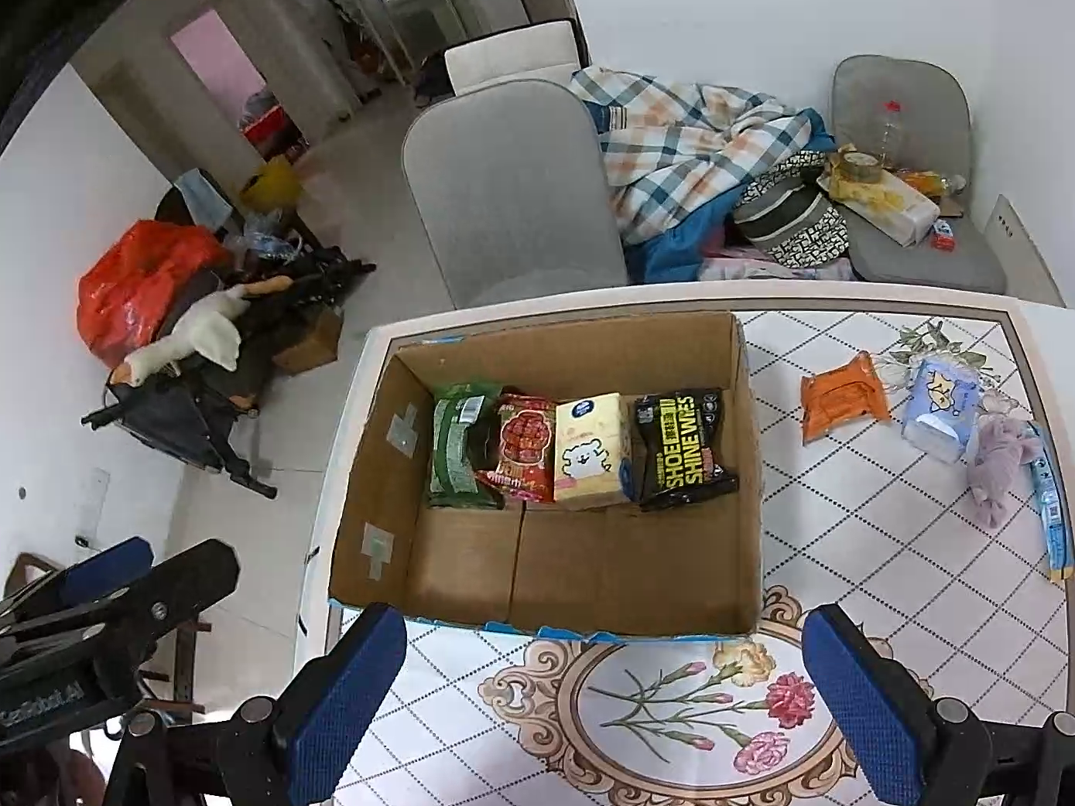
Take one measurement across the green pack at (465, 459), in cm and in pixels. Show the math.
True span ~ 12.7 cm
Opposite edges: (465, 384), (465, 507)
Span in pixels = 507 - 384 = 123 px
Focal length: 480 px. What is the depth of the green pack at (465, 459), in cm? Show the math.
Depth = focal length * true span / span in pixels = 480 * 12.7 / 123 = 49.6 cm
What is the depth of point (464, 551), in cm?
45.6
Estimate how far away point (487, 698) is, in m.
0.406
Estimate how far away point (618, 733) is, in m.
0.372
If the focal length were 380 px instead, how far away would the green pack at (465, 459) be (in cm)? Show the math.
Depth = focal length * true span / span in pixels = 380 * 12.7 / 123 = 39.2 cm
